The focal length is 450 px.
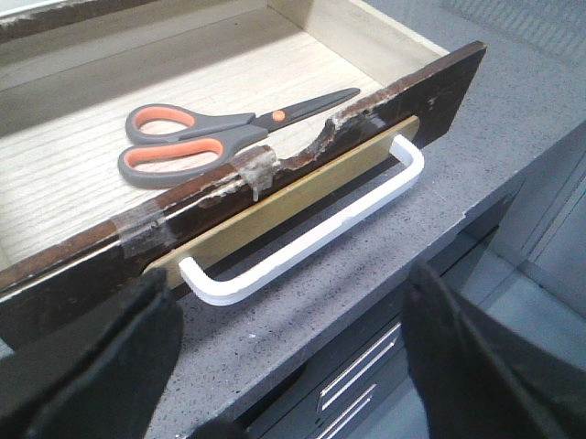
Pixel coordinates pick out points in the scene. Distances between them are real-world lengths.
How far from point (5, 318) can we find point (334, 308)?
0.252 metres

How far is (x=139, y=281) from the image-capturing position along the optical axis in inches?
3.92

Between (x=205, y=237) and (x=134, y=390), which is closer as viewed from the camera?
(x=134, y=390)

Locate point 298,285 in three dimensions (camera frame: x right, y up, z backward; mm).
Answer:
(4, -74, -385)

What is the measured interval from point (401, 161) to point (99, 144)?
0.206 m

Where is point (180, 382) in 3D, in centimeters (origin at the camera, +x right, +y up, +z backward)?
(-8.2, -13.4, -32.9)

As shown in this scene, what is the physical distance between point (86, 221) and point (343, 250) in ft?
0.727

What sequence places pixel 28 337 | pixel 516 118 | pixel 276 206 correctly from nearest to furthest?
pixel 28 337, pixel 276 206, pixel 516 118

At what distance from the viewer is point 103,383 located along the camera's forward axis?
0.251 feet

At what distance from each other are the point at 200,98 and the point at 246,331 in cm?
18.8

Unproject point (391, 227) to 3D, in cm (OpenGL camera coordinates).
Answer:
(9.3, -2.7, -42.9)

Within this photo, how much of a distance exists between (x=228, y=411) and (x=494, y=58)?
55.0cm

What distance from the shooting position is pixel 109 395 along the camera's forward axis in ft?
0.259

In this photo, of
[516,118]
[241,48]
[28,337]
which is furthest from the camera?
[516,118]

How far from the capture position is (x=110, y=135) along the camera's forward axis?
320 millimetres

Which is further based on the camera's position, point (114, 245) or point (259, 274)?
point (259, 274)

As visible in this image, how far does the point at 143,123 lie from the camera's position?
0.325 m

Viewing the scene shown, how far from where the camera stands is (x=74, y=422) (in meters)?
0.069

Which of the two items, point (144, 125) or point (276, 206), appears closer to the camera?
point (276, 206)

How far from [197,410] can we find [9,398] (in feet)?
0.941

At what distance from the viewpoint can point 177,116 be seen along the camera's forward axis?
0.328 metres

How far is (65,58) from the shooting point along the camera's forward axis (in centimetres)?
35.7

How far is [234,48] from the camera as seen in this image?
0.399 m
